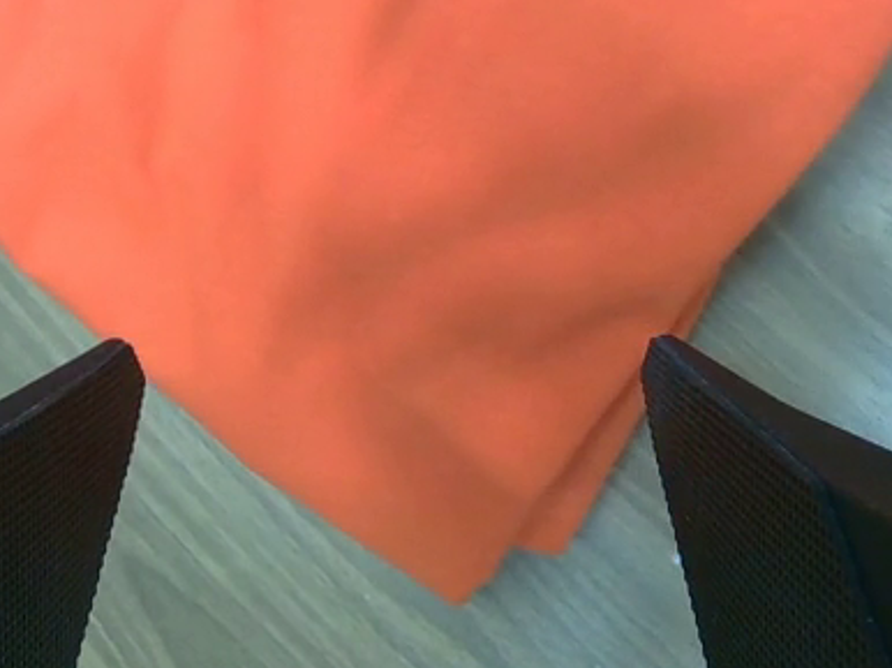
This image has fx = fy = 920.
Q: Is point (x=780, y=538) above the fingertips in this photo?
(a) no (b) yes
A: a
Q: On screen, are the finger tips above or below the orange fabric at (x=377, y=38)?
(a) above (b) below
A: b
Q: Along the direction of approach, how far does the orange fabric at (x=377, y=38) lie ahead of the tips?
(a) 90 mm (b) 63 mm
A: a
